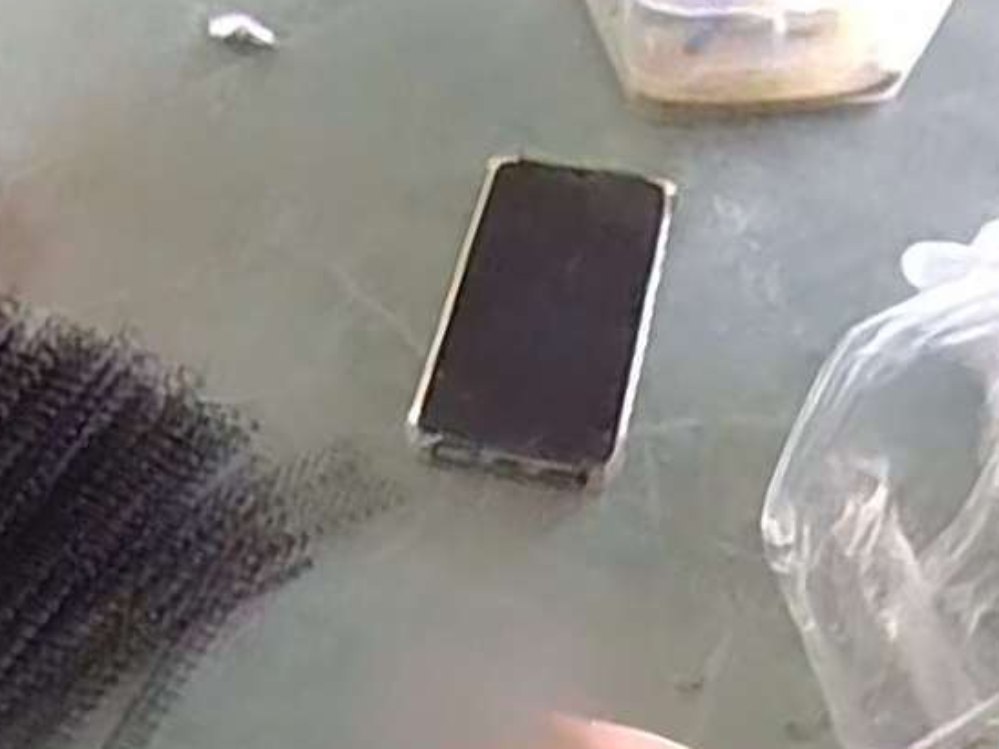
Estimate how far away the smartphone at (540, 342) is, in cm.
57.7
